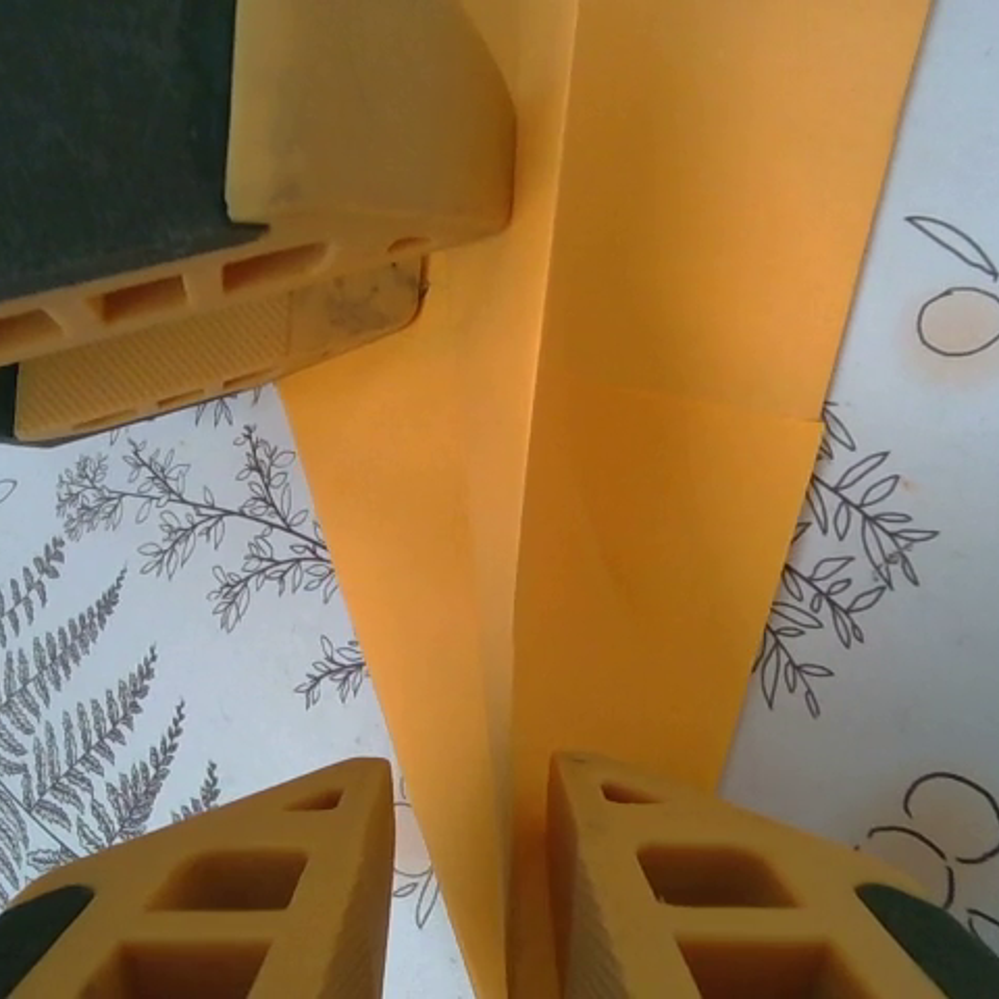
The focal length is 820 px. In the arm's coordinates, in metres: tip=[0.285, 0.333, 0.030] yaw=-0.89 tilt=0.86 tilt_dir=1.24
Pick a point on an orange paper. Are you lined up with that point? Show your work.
Orange paper: pixel (558, 473)
Where the gripper would land, going straight down: (508, 789)
Offset right in the image: about 0.008 m
Offset up in the image: about 0.039 m
Image right, in the arm's axes = (cos(yaw), sin(yaw)) = (cos(-0.89), sin(-0.89)) = (0.629, -0.777)
Image up, in the arm's axes = (-sin(yaw), cos(yaw)) = (0.777, 0.629)
Move = offset right * image right + offset up * image up = 0.008 * (0.629, -0.777) + 0.039 * (0.777, 0.629) = (0.035, 0.018) m
Target = tip + move = (0.285, 0.333) + (0.035, 0.018) = (0.320, 0.351) m
Length of the move = sqrt(0.035^2 + 0.018^2) = 0.039 m
Lined up (within 0.02 m)? 0.039 >= 0.02, so no
